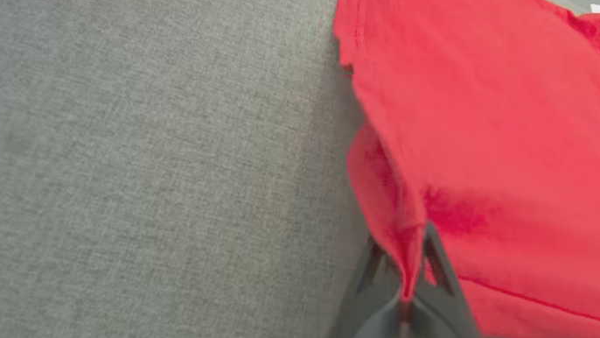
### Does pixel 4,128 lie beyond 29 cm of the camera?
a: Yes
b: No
b: No

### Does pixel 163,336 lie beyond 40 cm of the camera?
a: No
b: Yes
a: No

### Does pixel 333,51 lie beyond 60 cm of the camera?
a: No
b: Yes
a: No

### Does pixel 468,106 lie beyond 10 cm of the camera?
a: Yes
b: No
a: Yes

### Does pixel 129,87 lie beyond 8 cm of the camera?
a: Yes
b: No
a: Yes

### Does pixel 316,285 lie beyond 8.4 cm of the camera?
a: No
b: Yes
b: Yes

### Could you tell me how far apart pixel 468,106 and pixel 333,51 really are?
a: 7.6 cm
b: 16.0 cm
a: 7.6 cm

